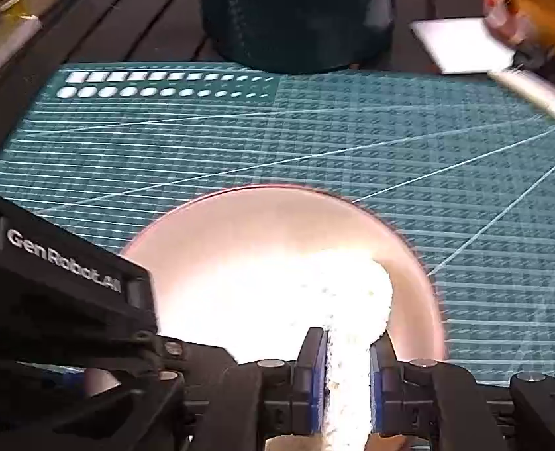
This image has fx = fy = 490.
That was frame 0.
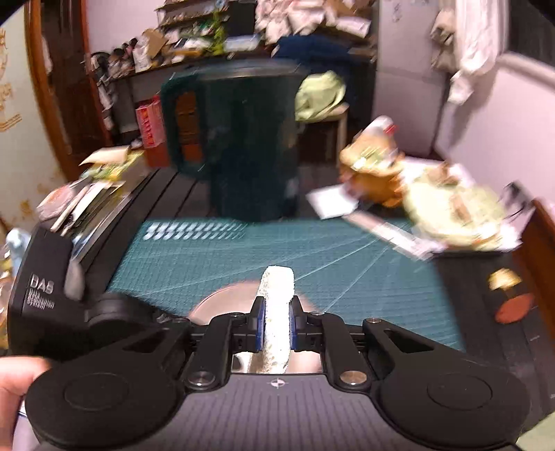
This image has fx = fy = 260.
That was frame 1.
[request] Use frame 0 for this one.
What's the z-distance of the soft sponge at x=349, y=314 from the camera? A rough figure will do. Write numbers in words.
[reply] thirteen centimetres
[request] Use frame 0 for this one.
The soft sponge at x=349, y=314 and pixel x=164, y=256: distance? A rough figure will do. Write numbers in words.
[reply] eight centimetres
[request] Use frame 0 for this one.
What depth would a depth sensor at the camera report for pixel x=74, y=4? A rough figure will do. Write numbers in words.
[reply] forty-four centimetres
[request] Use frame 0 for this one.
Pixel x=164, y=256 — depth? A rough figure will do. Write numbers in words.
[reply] eighteen centimetres
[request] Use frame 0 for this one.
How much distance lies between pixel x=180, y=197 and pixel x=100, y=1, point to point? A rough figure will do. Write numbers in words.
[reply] twenty-nine centimetres
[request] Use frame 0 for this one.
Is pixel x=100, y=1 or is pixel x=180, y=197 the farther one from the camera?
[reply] pixel x=100, y=1
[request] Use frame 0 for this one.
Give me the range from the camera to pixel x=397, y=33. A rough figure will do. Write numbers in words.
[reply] thirty-six centimetres
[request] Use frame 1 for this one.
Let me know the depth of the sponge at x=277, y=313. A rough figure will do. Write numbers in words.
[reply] twelve centimetres
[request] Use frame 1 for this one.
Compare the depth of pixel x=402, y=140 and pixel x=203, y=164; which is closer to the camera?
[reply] pixel x=203, y=164
